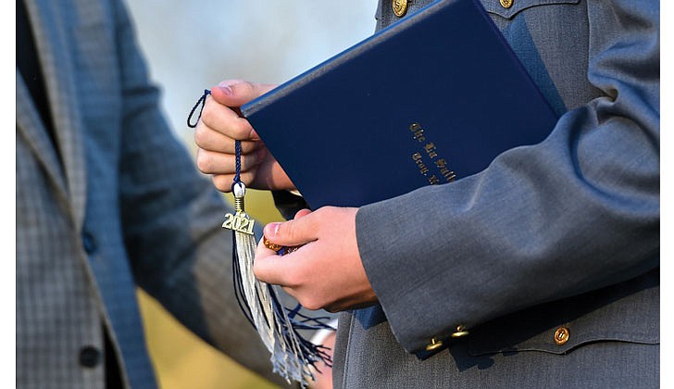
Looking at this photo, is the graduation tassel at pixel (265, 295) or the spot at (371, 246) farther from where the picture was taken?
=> The graduation tassel at pixel (265, 295)
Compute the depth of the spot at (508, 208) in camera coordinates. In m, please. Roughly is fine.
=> 0.99 m
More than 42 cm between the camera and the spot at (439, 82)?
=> Yes
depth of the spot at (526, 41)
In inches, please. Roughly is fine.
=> 42 in
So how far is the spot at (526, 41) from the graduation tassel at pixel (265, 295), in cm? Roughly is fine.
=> 29 cm
